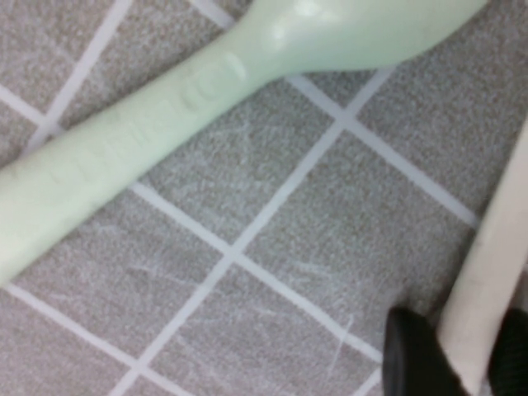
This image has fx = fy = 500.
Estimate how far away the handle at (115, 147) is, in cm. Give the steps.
True size ~ 1.5 cm
Edges: (92, 117), (138, 176)
Size in pixels = sqrt((138 - 92)**2 + (176 - 117)**2) = 75 px
Depth = focal length * true size / size in pixels = 500 * 1.5 / 75 = 10.0 cm
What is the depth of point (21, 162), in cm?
10.5
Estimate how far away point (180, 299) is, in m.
0.120
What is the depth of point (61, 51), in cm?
10.3
